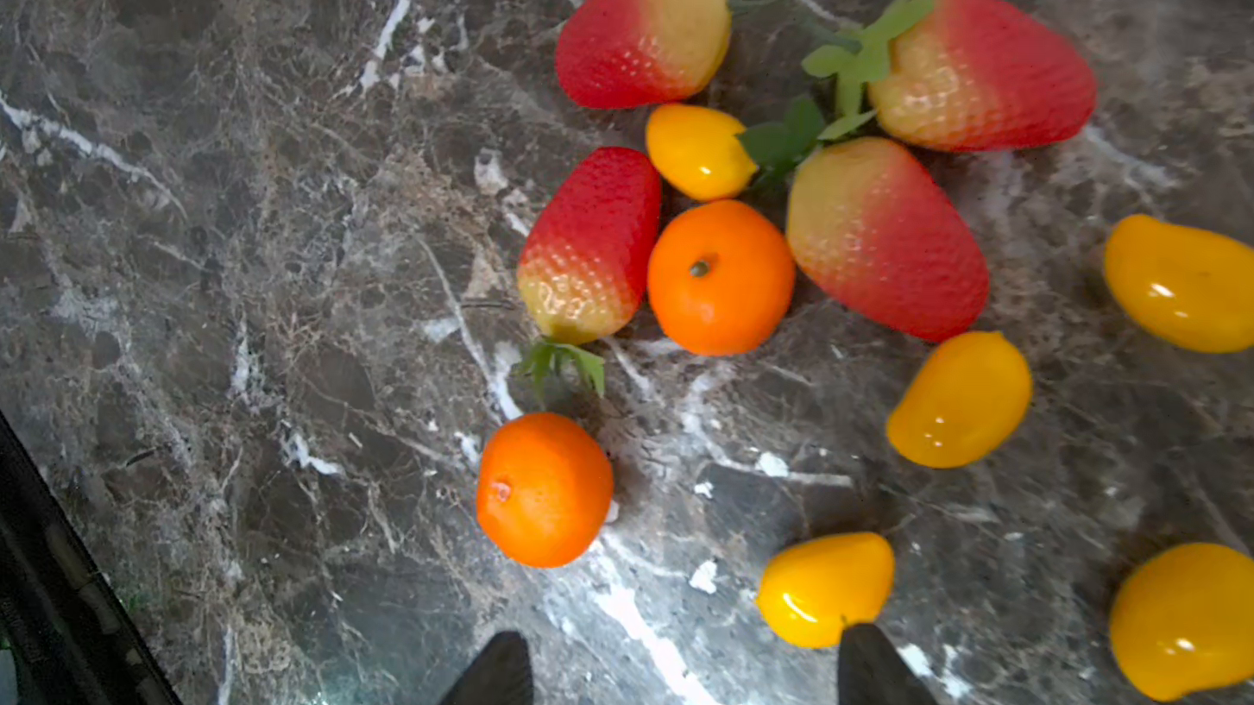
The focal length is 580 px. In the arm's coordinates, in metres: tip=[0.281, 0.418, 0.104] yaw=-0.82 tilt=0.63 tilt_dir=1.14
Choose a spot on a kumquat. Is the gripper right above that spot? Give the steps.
Kumquat: at (826, 588)
Spot straight below the gripper: (758, 532)
Offset right in the image ≈ 0.021 m
Offset up in the image ≈ -0.008 m
Image right, in the arm's axes = (cos(yaw), sin(yaw)) = (cos(-0.82), sin(-0.82)) = (0.682, -0.731)
Image up, in the arm's axes = (-sin(yaw), cos(yaw)) = (0.731, 0.682)
Move = offset right · image right + offset up · image up = 0.021 · (0.682, -0.731) + (-0.008) · (0.731, 0.682) = (0.008, -0.021) m
Target = tip + move = (0.281, 0.418) + (0.008, -0.021) = (0.289, 0.397) m
Length of the move = √(0.008² + (-0.021)²) = 0.022 m
Lined up (within 0.02 m)? 0.022 ≥ 0.02, so no
